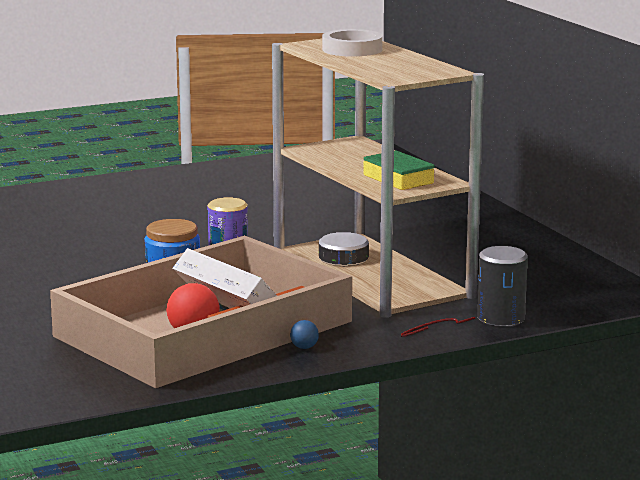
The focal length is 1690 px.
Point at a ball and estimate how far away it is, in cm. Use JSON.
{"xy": [304, 334], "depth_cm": 249.3}
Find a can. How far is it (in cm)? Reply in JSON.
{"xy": [502, 286], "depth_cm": 257.3}
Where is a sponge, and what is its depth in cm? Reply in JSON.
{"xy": [403, 170], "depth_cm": 263.1}
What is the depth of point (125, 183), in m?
3.311
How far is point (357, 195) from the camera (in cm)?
297.1
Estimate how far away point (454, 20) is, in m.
3.270
